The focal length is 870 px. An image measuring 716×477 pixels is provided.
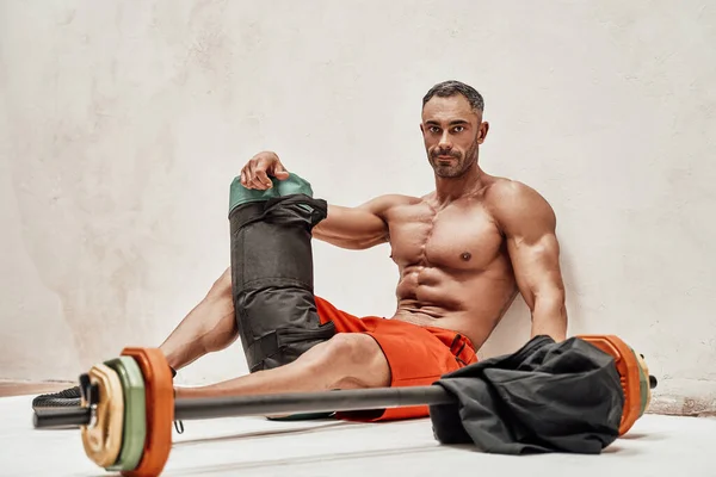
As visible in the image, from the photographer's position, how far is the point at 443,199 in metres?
3.26

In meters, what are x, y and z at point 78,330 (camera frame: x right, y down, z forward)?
(-1.59, 0.53, 4.93)

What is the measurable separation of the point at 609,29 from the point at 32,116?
11.5 ft

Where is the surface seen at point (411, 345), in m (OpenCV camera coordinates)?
(0.16, 0.33, 2.68)

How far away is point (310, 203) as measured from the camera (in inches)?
117

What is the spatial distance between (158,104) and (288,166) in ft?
3.16

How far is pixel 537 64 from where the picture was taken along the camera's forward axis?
3242 mm

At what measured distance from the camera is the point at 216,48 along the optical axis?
4.34 m

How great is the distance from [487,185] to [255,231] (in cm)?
87

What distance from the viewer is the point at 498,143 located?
11.0 feet

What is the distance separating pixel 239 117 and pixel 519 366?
256 cm

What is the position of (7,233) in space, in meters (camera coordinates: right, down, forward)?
(-2.13, -0.03, 5.26)

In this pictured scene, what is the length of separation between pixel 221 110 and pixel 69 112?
1.17 meters

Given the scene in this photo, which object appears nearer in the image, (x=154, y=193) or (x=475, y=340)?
(x=475, y=340)

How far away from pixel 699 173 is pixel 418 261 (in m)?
1.02

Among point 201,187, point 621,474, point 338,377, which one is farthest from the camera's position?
point 201,187

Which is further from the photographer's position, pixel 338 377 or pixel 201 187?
pixel 201 187

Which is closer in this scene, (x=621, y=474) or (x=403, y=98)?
(x=621, y=474)

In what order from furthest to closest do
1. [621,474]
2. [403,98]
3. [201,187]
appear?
[201,187] → [403,98] → [621,474]

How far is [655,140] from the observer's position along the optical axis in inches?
115

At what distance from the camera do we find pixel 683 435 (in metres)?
2.33

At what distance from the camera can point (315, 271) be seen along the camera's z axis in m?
3.97

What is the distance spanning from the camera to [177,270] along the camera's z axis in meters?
4.48
